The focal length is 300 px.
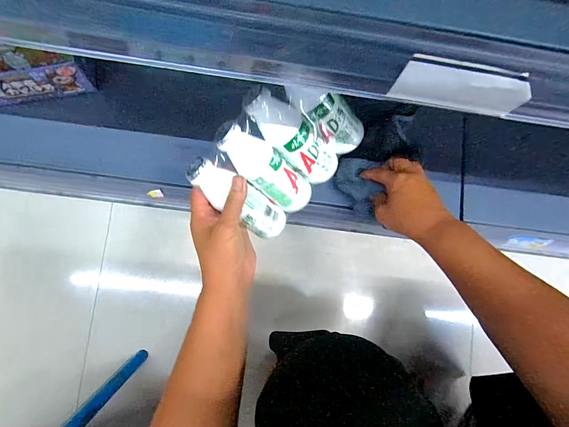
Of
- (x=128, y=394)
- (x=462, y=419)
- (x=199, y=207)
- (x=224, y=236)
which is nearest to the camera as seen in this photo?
(x=224, y=236)

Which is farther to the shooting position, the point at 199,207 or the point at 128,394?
the point at 128,394

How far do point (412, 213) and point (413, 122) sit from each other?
8.26 inches

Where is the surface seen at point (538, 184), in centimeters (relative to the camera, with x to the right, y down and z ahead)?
(52.2, -6.0, 66.8)

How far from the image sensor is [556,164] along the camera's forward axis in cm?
62.2

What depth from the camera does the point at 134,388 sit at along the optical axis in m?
0.573

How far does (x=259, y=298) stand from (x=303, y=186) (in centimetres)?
33.1

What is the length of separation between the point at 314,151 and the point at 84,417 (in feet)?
1.658

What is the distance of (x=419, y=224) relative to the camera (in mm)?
387

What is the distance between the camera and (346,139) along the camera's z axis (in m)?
0.394

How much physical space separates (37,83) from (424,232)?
0.562 meters

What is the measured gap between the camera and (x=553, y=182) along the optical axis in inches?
25.13

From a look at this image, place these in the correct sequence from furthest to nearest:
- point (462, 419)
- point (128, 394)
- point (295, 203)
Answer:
point (462, 419) → point (128, 394) → point (295, 203)

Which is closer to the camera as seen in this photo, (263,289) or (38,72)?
(38,72)

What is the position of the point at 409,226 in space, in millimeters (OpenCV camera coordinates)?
(156, 17, 395)

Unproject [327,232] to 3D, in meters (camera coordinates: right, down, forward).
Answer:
(0.094, 0.043, 0.674)

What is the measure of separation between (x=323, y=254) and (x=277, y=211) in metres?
0.304

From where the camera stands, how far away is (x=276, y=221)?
1.332ft

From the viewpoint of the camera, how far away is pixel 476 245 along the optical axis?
0.356m

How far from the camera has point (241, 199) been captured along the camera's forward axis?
344mm

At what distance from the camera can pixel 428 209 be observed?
38.3cm

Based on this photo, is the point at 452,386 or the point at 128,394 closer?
the point at 128,394

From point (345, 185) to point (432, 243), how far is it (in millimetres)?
164
